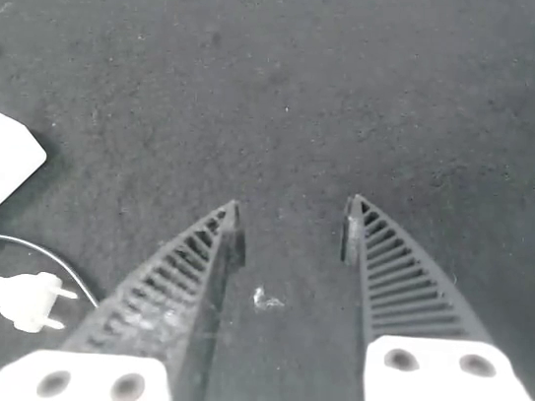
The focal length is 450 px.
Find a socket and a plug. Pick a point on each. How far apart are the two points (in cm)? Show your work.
Socket: pixel (2, 164), depth: about 22.3 cm
Plug: pixel (23, 300), depth: about 19.0 cm
Gap in the image plane: about 6.5 cm
Depth gap = 22.3 - 19.0 = 3.3 cm
Total distance = sqrt(gap in the image plane^2 + depth gap^2) = sqrt(6.5^2 + 3.3^2) = 7.3 cm
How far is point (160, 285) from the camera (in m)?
0.099
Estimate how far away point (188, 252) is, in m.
0.110
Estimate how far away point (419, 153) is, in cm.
19.9
